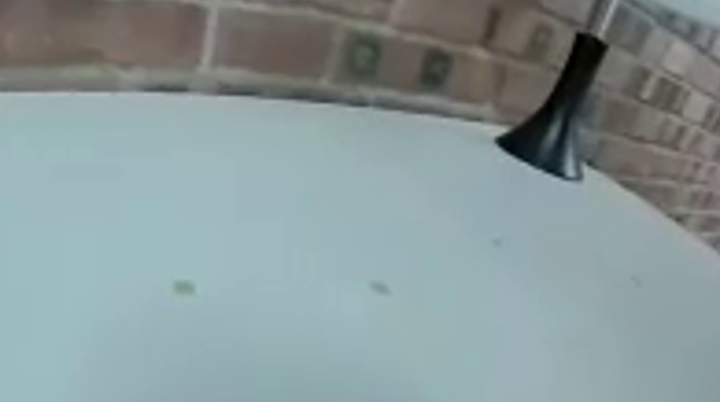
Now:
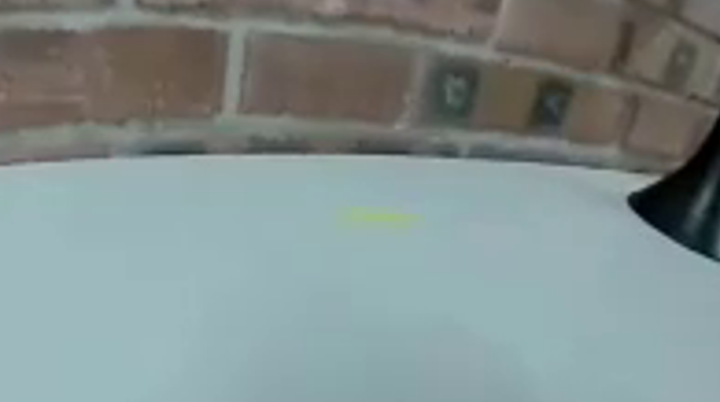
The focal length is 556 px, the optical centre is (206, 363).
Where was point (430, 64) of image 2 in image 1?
[345, 37]
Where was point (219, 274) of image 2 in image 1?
[218, 151]
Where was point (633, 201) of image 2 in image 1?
[500, 143]
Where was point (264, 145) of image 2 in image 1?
[228, 89]
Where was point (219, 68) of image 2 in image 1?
[200, 32]
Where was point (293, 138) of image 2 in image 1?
[249, 85]
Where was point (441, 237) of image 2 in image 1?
[355, 146]
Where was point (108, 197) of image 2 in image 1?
[131, 111]
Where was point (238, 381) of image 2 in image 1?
[242, 194]
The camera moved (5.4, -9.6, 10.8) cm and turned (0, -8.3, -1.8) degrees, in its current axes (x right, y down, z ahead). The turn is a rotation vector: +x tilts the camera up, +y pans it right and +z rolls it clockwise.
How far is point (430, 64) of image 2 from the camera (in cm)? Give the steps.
Same point in image 1: (345, 37)
Lens distortion: too large to triangulate
Depth ≈ 31.8 cm
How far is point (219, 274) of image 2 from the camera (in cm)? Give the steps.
Same point in image 1: (218, 151)
Lens distortion: too large to triangulate
Depth ≈ 22.3 cm
